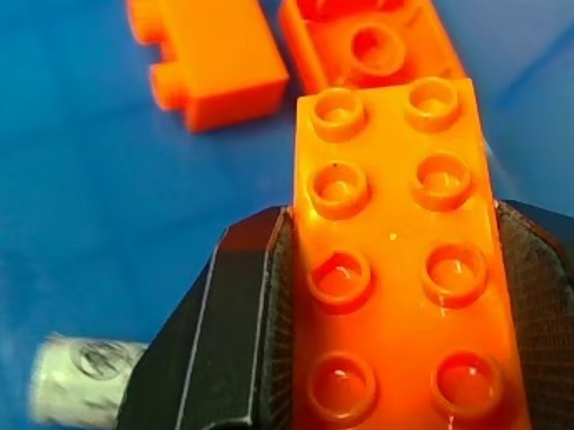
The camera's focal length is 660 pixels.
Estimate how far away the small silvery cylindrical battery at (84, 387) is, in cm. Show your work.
Physical span ~ 1.4 cm
Edges: (81, 425), (90, 339)
Span in pixels = sqrt((90 - 81)**2 + (425 - 339)**2) = 86 px
Distance = focal length * physical span / span in pixels = 660 * 1.4 / 86 = 10.7 cm
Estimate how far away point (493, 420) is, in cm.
8.3
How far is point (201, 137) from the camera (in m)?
0.134
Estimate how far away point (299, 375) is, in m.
0.089
